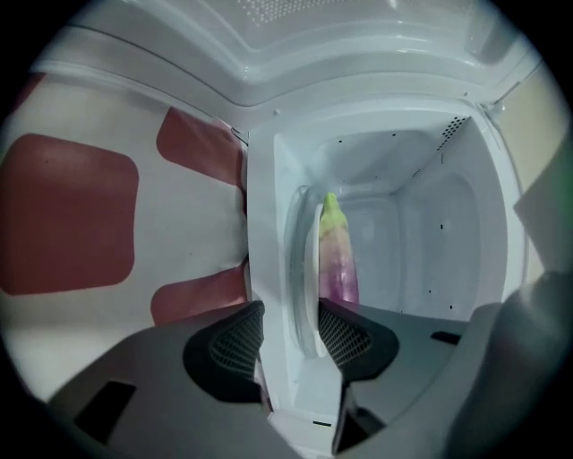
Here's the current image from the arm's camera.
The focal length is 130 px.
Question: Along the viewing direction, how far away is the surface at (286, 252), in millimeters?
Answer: around 100 millimeters

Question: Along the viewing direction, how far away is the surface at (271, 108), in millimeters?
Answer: around 76 millimeters

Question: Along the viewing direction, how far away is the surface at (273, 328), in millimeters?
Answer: around 97 millimeters

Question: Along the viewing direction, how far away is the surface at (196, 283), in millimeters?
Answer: around 74 millimeters

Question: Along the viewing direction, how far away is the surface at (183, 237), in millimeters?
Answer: around 69 millimeters

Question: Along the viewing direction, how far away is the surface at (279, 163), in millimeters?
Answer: around 100 millimeters

